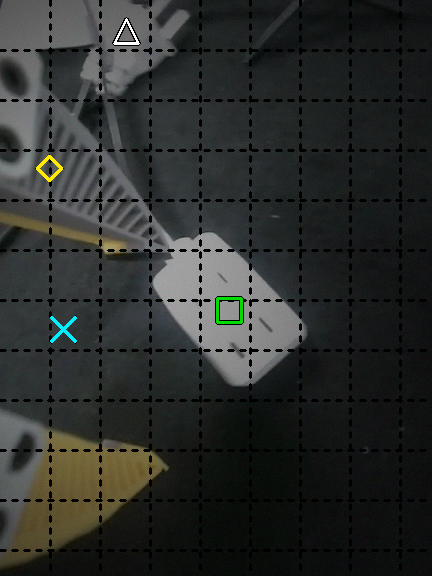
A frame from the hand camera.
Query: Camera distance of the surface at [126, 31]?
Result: About 18.5cm
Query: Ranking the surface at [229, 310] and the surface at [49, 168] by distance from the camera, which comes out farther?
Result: The surface at [229, 310]
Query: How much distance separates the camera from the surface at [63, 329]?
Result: About 16.8cm
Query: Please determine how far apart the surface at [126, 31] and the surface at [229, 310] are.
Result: About 13.7cm
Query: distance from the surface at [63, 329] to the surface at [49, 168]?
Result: About 9.9cm
